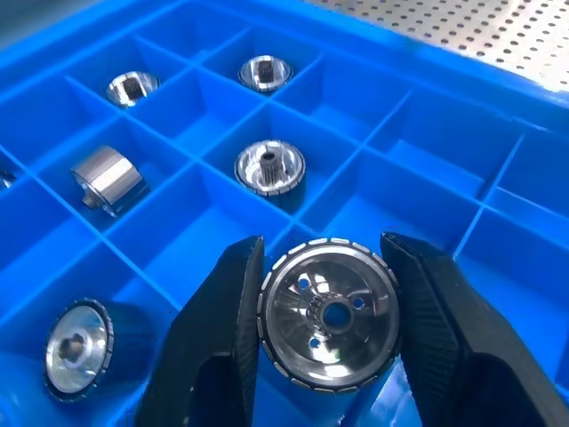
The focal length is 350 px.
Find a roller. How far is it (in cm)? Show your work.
Location: (327, 311)
Edges: (328, 238), (328, 392)
Size in pixels = 392 - 238 = 154 px
Physical size: about 3.5 cm
Depth = focal length * physical size / size in pixels = 350 * 3.5 / 154 = 8.0 cm
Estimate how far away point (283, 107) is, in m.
0.177
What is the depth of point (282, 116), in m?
0.180
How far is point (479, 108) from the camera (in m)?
0.159
